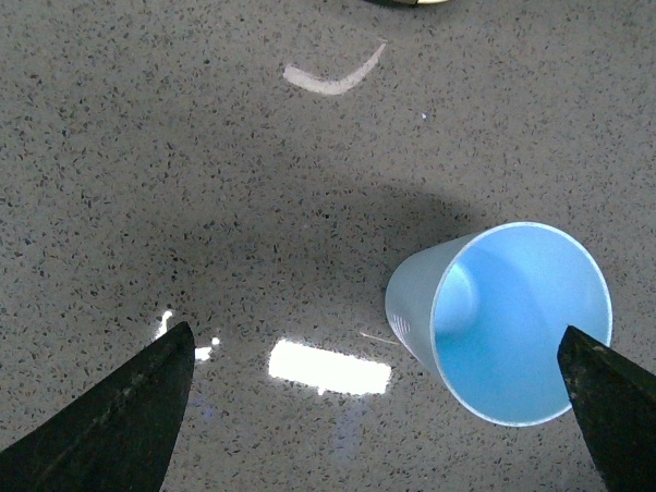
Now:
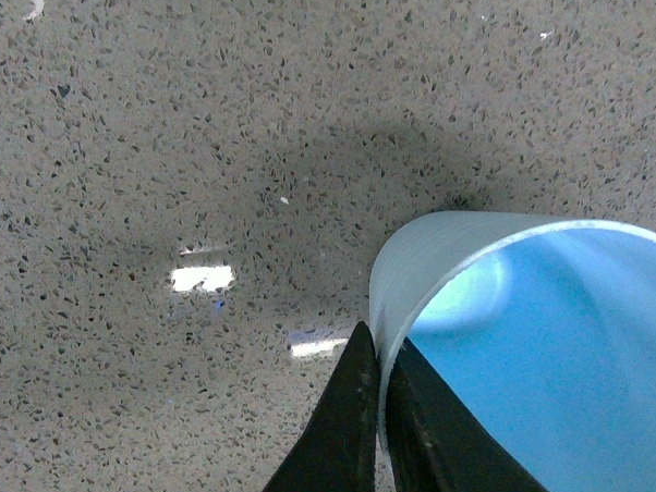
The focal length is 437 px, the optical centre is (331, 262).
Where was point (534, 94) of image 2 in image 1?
out of view
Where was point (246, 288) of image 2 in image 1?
hidden
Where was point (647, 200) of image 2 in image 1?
out of view
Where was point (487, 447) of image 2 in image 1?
on the gripper
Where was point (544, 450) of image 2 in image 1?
out of view
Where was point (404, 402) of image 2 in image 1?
on the gripper
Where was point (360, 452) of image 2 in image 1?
on the gripper
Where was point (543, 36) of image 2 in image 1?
out of view
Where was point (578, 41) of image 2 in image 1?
out of view
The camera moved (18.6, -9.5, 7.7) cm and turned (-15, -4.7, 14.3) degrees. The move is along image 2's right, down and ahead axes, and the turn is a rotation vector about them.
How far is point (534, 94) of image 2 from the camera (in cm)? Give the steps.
Match in image 1: out of view, so can't triangulate
Estimated depth: about 16.2 cm
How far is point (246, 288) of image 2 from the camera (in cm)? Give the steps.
Match in image 1: hidden, so can't triangulate
Estimated depth: about 16.2 cm
